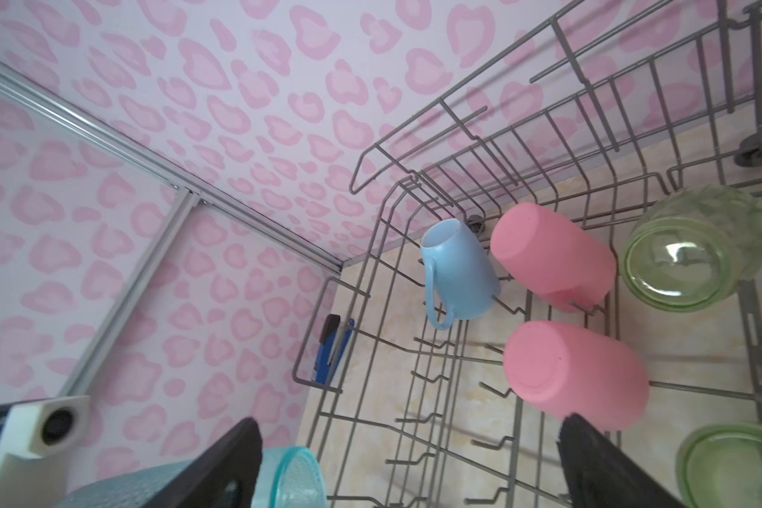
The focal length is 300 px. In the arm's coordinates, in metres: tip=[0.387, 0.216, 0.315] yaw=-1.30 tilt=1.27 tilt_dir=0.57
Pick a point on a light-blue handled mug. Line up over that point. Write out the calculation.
Light-blue handled mug: at (459, 270)
Going straight down, the gripper lands at: (639, 488)
Gap right in the image ≈ -0.075 m
Gap up in the image ≈ 0.197 m
Image right, in the arm's axes = (cos(yaw), sin(yaw)) = (cos(-1.30), sin(-1.30)) = (0.267, -0.964)
Image up, in the arm's axes = (-sin(yaw), cos(yaw)) = (0.964, 0.267)
Move = gap right × image right + gap up × image up = -0.075 × (0.267, -0.964) + 0.197 × (0.964, 0.267) = (0.170, 0.125) m
New position = tip + move = (0.387, 0.216) + (0.170, 0.125) = (0.557, 0.341) m
Length of the move = √(0.170² + 0.125²) = 0.211 m
Lined up already (within 0.02 m)? 0.211 ≥ 0.02, so no
